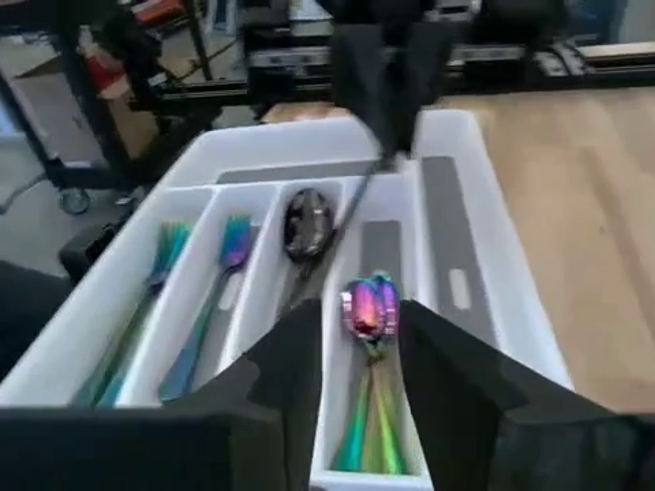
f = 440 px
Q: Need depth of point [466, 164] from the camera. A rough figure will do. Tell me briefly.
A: Point [466, 164] has a depth from the camera of 44 centimeters.
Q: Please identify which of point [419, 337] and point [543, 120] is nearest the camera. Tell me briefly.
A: Comparing how far point [419, 337] and point [543, 120] are from the camera, the nearer is point [419, 337].
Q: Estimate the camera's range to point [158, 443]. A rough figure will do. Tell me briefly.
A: The z-distance from the camera to point [158, 443] is 3 centimeters.
